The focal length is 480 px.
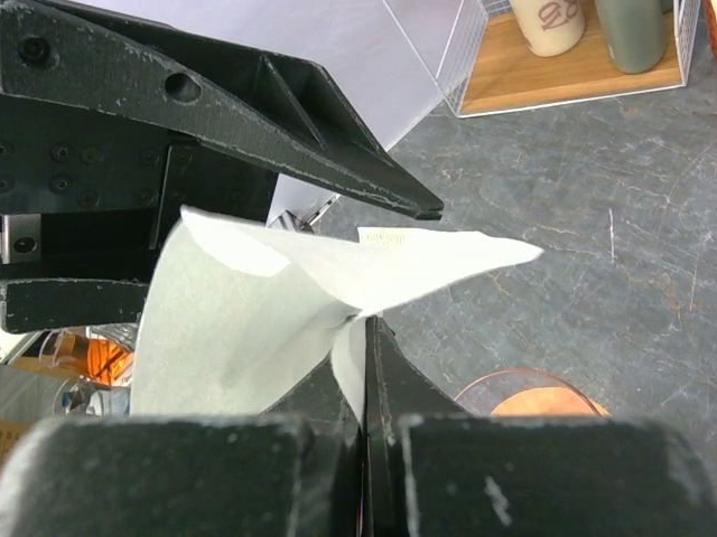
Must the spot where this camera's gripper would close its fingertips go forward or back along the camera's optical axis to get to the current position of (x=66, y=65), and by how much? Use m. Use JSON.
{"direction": "back", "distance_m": 0.030}

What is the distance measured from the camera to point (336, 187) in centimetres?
14.1

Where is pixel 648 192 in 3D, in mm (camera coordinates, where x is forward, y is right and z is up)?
(525, 322, 84)

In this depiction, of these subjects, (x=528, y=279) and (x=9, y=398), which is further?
(x=9, y=398)

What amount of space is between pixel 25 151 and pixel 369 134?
0.103 meters

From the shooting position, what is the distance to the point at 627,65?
1.882 feet

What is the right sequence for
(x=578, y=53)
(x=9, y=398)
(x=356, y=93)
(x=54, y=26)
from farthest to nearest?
(x=9, y=398) → (x=356, y=93) → (x=578, y=53) → (x=54, y=26)

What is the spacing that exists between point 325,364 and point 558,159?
59.3 cm

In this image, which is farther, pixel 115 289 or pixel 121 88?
pixel 115 289

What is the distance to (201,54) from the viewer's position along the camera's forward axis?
0.491 ft

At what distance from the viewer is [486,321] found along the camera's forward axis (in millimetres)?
575

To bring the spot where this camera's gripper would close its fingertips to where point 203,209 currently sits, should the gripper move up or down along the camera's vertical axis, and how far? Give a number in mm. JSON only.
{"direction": "up", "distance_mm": 40}

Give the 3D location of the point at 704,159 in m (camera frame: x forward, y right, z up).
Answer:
(0.504, 0.371, 0.117)

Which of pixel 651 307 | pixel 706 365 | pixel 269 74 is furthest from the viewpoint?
pixel 651 307

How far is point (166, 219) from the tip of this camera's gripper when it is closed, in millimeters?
84

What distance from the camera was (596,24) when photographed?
642 millimetres

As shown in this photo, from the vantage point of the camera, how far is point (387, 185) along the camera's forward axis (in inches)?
5.61

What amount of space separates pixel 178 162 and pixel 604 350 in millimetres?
463

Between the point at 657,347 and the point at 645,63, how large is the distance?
0.344 m

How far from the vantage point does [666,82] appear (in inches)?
21.91

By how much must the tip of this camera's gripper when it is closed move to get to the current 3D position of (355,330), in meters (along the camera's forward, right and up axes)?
(-0.023, -0.003, 0.002)

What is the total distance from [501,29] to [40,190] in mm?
770

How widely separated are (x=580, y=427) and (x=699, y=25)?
0.718 m

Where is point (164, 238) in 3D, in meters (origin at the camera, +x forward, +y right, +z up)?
(0.181, -0.072, 0.011)

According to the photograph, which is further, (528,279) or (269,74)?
(528,279)

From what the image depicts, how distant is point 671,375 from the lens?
17.42 inches

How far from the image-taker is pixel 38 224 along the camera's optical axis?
0.156 meters
